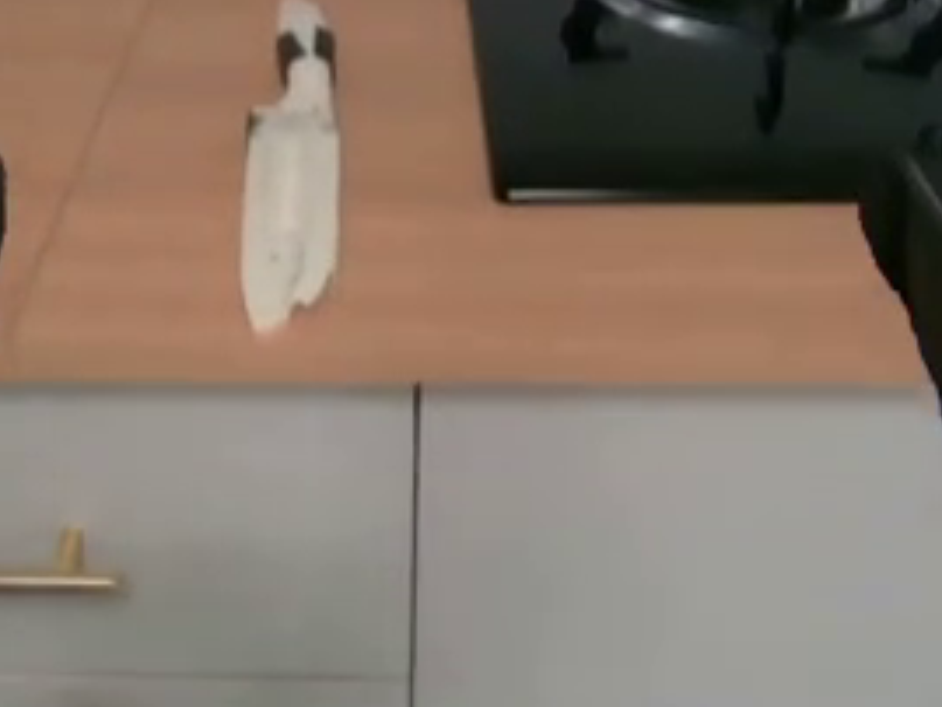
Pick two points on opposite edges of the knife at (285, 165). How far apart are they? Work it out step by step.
True size: about 4.4 cm
Edge pixels: (247, 163), (341, 170)
Apparent size = sqrt((341 - 247)^2 + (170 - 163)^2) = 94 px
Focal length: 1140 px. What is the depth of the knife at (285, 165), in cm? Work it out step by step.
Distance = focal length * true size / apparent size = 1140 * 4.4 / 94 = 53.4 cm
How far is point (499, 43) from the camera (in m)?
0.630
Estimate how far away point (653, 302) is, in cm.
45.6
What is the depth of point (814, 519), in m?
0.512
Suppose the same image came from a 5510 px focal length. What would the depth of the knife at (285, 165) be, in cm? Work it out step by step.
Distance = focal length * true size / apparent size = 5510 * 4.4 / 94 = 257.9 cm
